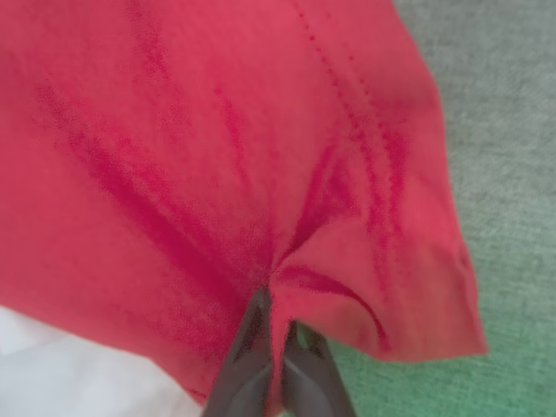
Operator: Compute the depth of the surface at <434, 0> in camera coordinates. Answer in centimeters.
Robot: 8.1 cm
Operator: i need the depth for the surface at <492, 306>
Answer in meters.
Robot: 0.080 m
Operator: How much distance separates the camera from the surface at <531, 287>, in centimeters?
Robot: 7.8 cm
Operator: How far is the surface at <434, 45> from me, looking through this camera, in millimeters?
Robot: 82 mm
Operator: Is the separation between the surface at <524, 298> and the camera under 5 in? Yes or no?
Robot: yes
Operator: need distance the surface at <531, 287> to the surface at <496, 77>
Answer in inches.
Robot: 1.7 in
